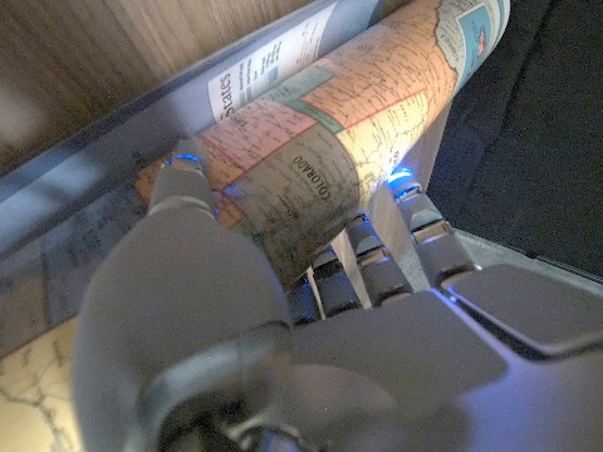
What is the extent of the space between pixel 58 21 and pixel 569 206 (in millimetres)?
969

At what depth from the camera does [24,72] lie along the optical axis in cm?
10.4

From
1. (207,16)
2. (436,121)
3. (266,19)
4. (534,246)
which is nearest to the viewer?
(207,16)

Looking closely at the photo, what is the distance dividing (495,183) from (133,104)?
0.89 m

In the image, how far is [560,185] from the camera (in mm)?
709

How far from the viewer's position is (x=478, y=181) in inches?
32.21

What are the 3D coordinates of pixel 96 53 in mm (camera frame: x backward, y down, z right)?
(-121, -72, -94)

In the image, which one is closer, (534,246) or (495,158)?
(495,158)

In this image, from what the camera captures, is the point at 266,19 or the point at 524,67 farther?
the point at 524,67

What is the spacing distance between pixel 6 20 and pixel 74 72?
24 millimetres

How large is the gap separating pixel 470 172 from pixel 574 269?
0.41 metres

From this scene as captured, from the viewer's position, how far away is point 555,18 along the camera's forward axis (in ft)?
1.64

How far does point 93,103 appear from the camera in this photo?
127 millimetres

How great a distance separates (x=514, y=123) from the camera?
65.5cm

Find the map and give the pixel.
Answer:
[358, 138]

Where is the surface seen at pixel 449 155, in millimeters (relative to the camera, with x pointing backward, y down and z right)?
(-802, -172, 388)

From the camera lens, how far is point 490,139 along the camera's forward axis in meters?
0.71

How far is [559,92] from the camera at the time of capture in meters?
0.57
